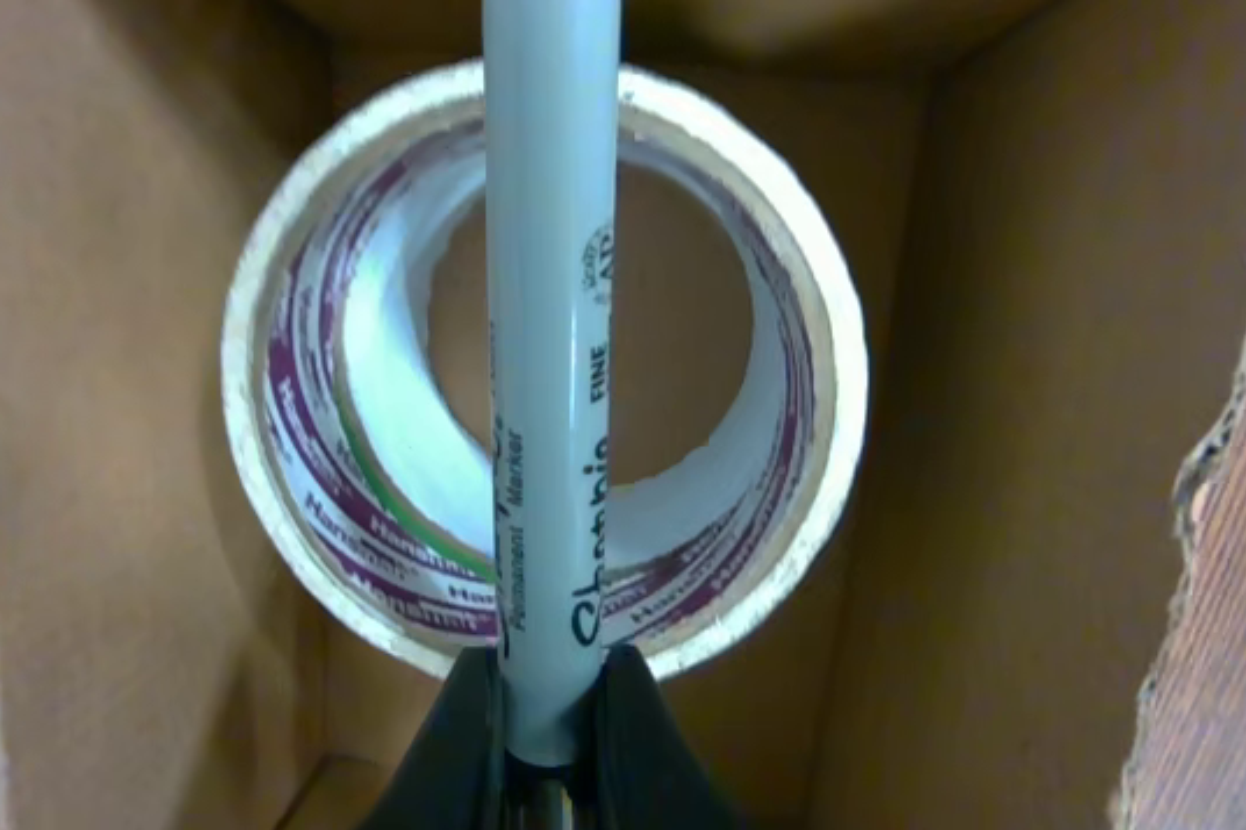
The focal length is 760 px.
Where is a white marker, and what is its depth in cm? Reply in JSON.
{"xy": [552, 38], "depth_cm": 6.1}
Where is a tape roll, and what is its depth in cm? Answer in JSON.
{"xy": [366, 473], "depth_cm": 13.1}
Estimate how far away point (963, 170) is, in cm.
13.9
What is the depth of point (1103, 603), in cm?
8.7
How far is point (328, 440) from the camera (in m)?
0.125
